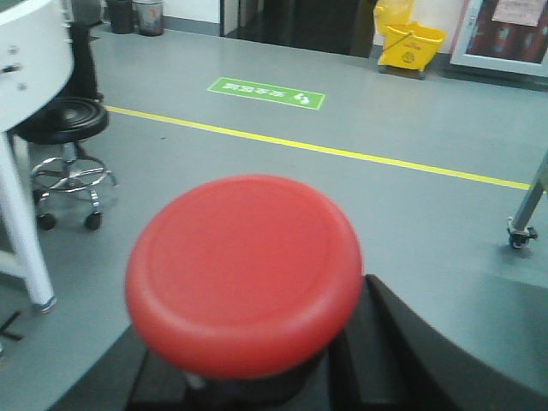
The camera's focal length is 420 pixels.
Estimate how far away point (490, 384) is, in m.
0.067
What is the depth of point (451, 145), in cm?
245.7
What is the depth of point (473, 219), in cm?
188.5
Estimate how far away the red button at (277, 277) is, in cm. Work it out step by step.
Physical size: about 4.1 cm
Edges: (127, 277), (361, 277)
Size in pixels = 361 - 127 = 234 px
Depth = focal length * physical size / size in pixels = 420 * 4.1 / 234 = 7.4 cm
